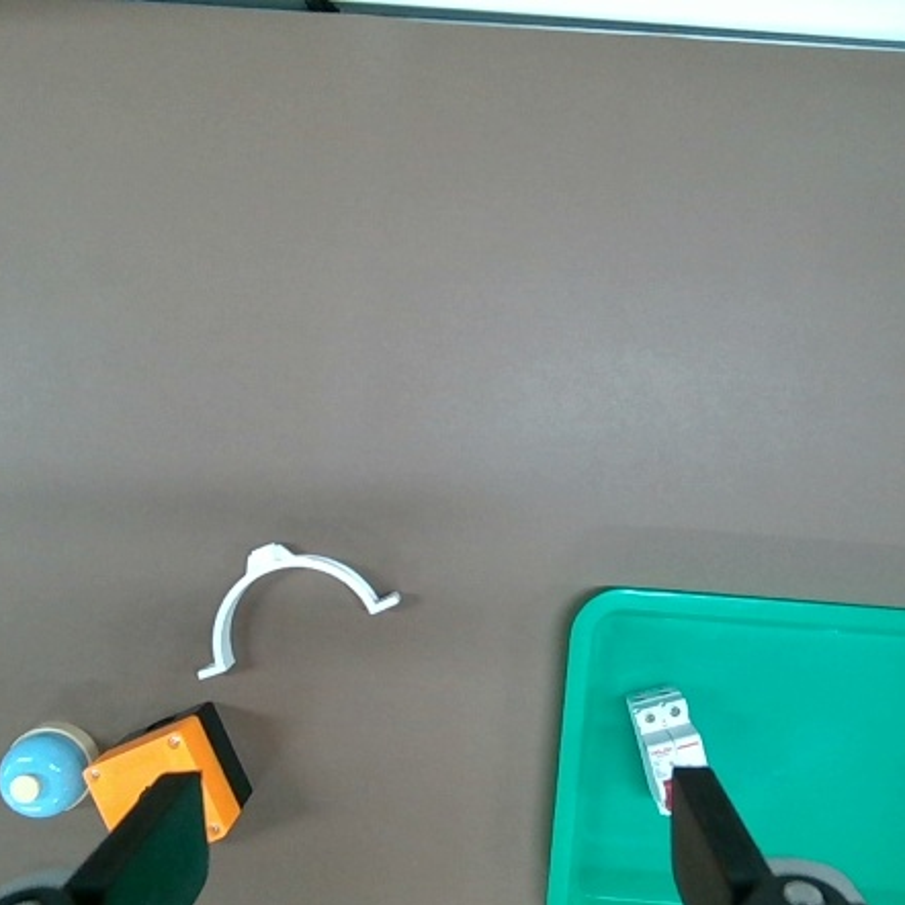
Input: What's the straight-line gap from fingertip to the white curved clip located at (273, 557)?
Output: 418 millimeters
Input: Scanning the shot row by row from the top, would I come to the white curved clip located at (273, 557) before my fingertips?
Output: yes
